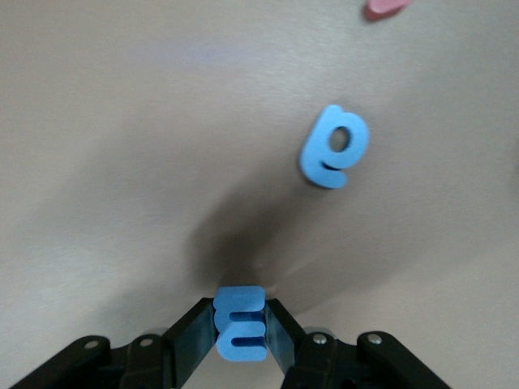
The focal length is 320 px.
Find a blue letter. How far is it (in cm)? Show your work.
Position in the image: (321, 162)
Edge pixels: (315, 183), (353, 113)
Apparent size = sqrt((353 - 315)**2 + (183 - 113)**2) = 80 px
Physical size ~ 3.3 cm
Distance from the camera = focal length * physical size / apparent size = 320 * 3.3 / 80 = 13.2 cm
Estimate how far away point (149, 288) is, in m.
0.16
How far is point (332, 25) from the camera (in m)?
0.13
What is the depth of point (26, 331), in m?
0.16
